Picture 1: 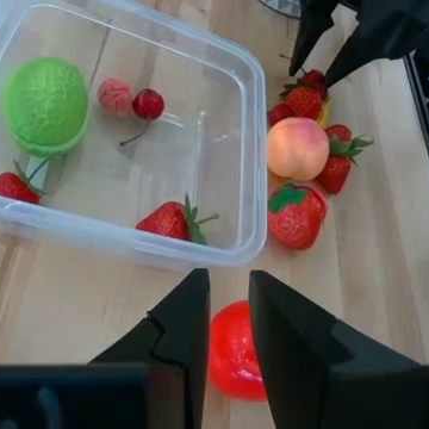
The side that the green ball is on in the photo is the left.
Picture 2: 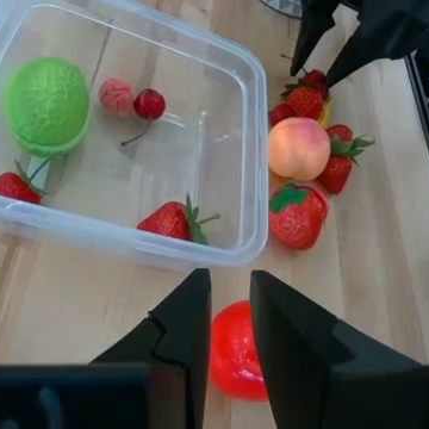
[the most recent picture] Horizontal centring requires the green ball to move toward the right.
